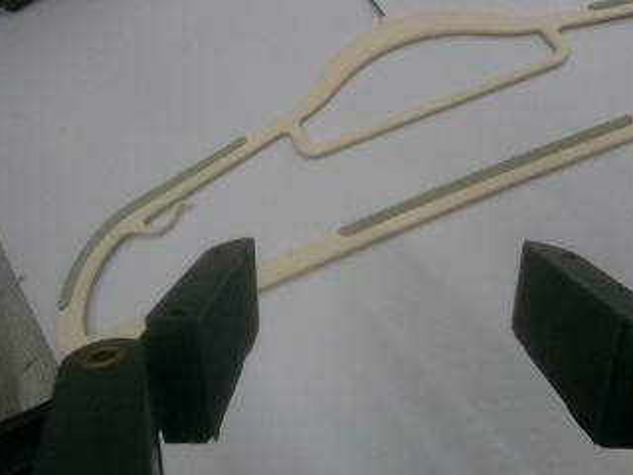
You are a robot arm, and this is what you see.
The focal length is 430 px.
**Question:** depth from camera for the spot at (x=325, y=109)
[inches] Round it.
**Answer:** 9 in

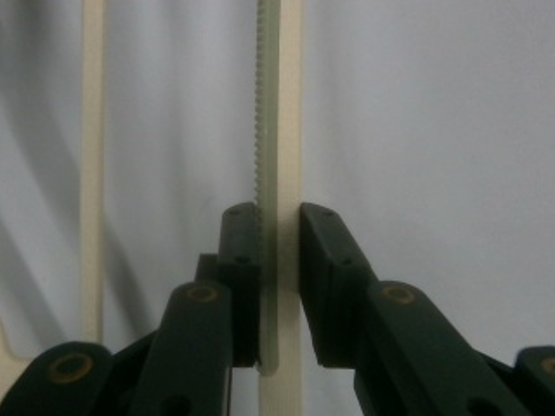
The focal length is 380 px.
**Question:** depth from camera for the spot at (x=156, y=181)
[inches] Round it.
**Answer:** 6 in

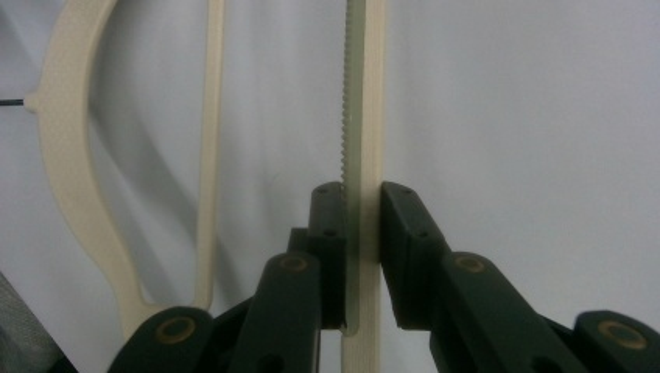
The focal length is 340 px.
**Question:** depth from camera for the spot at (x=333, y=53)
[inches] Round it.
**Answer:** 6 in

